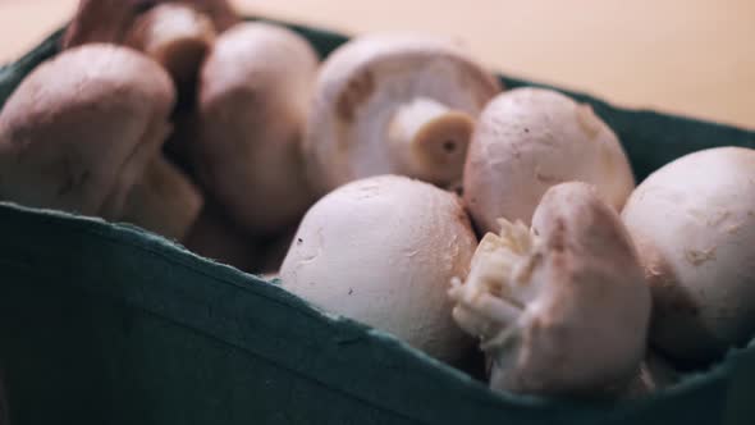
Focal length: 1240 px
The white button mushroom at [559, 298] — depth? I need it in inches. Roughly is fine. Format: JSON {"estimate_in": 8}
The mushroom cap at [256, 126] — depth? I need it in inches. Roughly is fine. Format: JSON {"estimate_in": 12}
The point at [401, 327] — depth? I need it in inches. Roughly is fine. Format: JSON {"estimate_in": 10}
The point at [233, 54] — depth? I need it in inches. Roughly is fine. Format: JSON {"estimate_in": 13}
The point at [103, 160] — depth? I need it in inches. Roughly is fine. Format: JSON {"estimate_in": 11}
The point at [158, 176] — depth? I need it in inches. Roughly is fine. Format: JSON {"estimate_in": 12}
